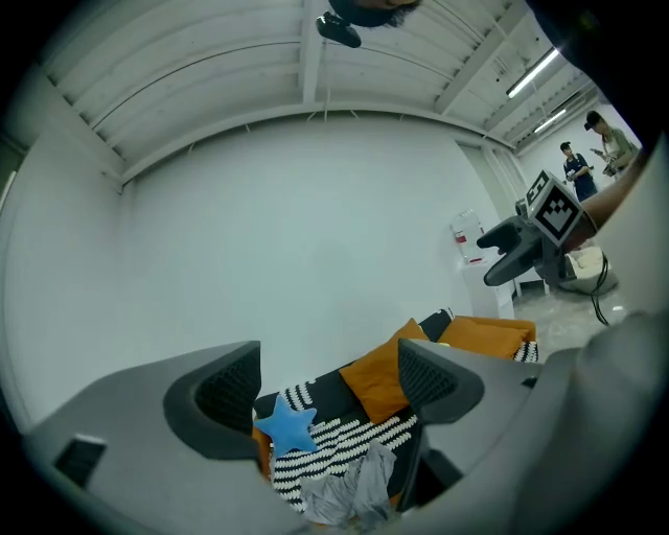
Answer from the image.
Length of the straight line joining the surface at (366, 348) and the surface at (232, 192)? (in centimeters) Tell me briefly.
The Euclidean distance from the surface at (366, 348) to the surface at (232, 192) measures 160.3 cm.
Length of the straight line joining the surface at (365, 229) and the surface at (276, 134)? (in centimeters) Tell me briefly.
The Euclidean distance from the surface at (365, 229) to the surface at (276, 134) measures 139.2 cm.
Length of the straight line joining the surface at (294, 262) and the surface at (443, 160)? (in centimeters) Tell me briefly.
The Euclidean distance from the surface at (294, 262) to the surface at (443, 160) measures 237.1 cm.
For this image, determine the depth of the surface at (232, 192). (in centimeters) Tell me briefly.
The surface at (232, 192) is at a depth of 111.1 cm.
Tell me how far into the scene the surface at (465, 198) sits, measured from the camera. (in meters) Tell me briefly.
The surface at (465, 198) sits 1.572 m from the camera.
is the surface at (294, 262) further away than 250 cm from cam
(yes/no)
No
